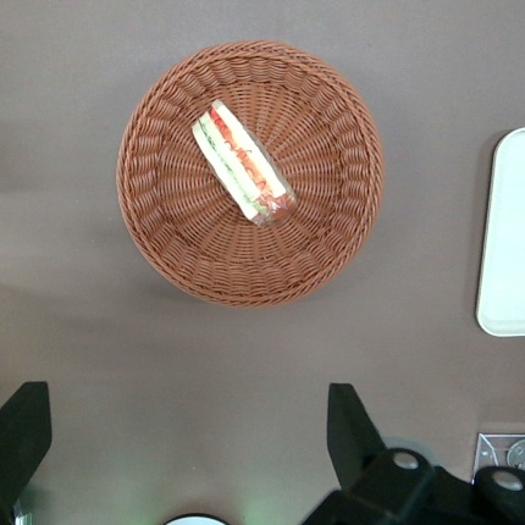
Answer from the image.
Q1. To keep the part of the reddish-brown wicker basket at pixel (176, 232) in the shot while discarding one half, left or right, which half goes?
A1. right

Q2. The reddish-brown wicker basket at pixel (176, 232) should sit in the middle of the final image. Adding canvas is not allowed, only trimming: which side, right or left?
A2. right

